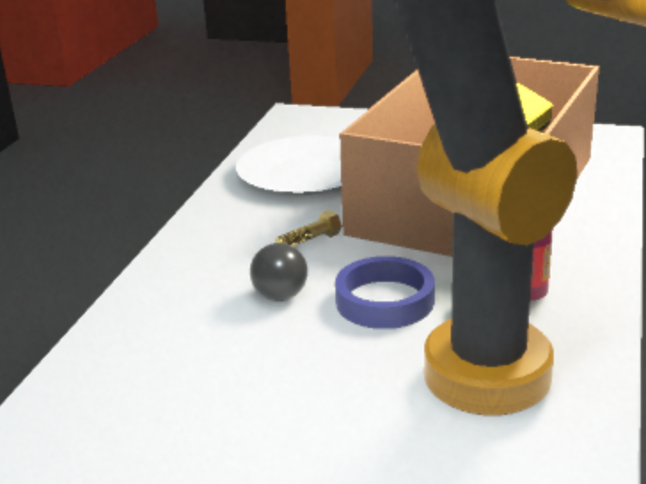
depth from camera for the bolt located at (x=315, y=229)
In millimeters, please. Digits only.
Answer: 1054
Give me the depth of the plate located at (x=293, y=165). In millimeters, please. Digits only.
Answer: 1235
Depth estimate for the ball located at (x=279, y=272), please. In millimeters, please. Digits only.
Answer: 926
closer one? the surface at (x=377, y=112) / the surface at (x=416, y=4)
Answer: surface at (x=416, y=4)
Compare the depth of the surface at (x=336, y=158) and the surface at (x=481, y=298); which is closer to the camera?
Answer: surface at (x=481, y=298)
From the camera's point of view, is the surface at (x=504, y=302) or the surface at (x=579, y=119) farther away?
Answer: surface at (x=579, y=119)
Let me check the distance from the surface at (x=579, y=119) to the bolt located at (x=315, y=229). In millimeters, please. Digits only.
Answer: 334
